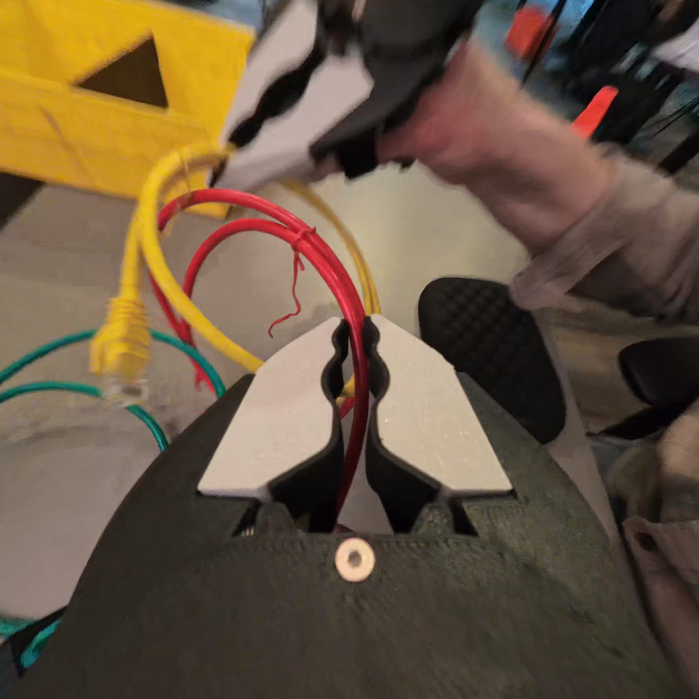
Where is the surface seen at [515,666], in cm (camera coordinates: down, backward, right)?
(4.0, -3.9, 2.1)

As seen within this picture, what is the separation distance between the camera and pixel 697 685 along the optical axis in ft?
0.612

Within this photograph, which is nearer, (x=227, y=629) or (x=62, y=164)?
(x=227, y=629)

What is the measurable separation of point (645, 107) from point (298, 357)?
2819mm

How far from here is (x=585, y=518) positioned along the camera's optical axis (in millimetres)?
57

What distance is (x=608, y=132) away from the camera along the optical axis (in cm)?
196.7

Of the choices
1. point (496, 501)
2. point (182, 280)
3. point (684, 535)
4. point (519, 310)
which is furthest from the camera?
point (519, 310)

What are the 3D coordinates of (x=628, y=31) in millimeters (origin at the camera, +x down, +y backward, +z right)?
(-2176, -2031, 1913)

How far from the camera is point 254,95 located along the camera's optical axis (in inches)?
6.25

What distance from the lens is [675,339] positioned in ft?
1.073

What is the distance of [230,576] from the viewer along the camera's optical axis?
48 millimetres

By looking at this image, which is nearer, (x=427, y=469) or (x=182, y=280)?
(x=427, y=469)

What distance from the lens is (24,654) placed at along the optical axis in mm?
152

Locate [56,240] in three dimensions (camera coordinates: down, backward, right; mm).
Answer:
(-105, -302, -280)

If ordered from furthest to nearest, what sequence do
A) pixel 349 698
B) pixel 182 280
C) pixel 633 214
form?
pixel 182 280 > pixel 633 214 > pixel 349 698

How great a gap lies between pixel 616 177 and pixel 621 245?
54 mm

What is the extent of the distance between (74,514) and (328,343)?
0.222 metres

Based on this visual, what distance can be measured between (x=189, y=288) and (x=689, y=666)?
0.385 metres

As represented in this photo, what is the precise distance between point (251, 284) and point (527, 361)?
282 millimetres

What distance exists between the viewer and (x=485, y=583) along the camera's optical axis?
46 millimetres

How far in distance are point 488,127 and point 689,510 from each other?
27.3 centimetres

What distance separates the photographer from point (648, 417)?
44.8 centimetres

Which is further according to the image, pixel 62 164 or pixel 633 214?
pixel 62 164
